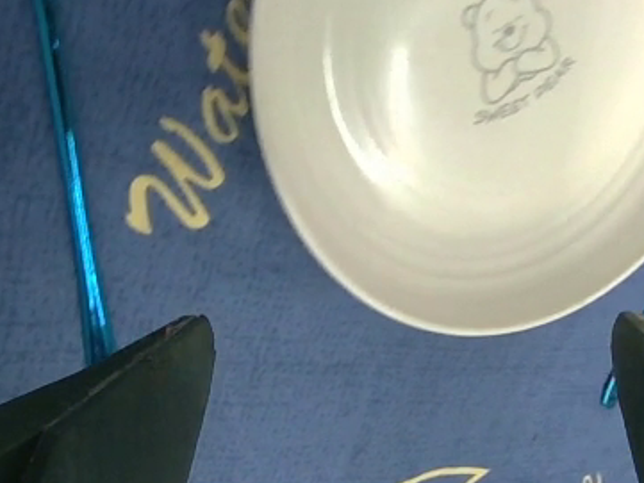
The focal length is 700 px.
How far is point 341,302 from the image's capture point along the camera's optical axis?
24.7 cm

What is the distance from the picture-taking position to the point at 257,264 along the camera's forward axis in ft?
0.75

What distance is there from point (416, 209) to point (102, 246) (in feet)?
0.33

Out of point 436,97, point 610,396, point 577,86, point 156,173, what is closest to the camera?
point 156,173

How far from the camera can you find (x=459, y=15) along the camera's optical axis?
0.22 m

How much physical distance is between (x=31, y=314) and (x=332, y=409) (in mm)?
111

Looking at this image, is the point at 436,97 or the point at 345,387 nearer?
the point at 436,97

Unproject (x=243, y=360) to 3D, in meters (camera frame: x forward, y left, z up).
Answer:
(0.242, 0.026, -0.041)

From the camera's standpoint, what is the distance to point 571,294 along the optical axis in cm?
26.0

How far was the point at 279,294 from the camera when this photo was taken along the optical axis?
0.777 ft

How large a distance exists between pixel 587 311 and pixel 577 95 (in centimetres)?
10.0

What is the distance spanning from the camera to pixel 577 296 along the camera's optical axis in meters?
0.26

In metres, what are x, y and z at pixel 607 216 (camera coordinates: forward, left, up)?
(0.270, -0.115, 0.010)

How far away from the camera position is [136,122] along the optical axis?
19.9 cm

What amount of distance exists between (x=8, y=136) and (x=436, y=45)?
0.13 m

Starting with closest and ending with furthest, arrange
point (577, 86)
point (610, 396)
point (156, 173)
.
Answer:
point (156, 173), point (577, 86), point (610, 396)

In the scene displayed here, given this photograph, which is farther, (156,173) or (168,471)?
(156,173)

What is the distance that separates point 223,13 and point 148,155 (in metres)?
0.04

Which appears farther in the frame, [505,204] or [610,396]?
[610,396]

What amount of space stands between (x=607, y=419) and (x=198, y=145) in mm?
249

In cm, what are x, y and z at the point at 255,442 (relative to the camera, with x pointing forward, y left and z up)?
(25.8, 2.3, -7.3)

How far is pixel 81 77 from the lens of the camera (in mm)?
190

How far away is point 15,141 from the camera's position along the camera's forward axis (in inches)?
7.52
